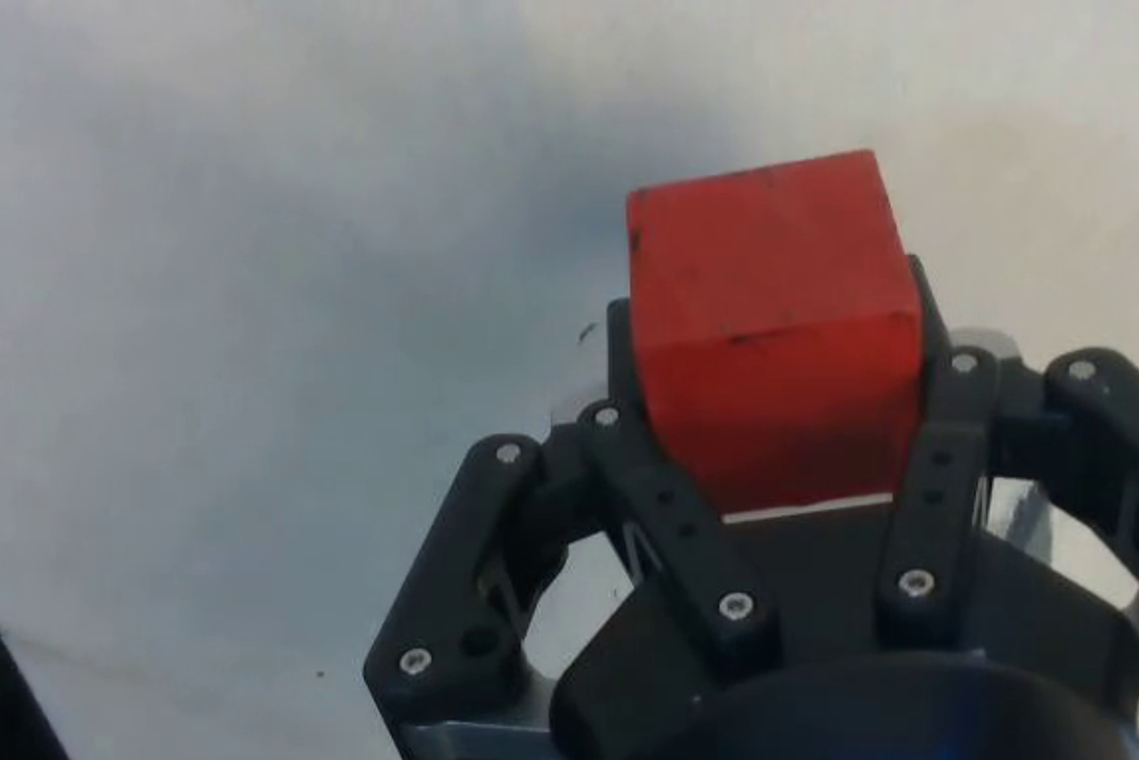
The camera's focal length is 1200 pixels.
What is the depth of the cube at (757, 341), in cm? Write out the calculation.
Real span ≈ 4.1 cm
Endpoints: (635, 362), (923, 313)
Span in the image = sqrt((923 - 635)^2 + (362 - 313)^2) = 292 px
Distance = focal length * real span / span in the image = 1200 * 4.1 / 292 = 16.8 cm
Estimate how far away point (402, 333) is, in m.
0.367
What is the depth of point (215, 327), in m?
0.368
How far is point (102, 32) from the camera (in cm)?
30.2
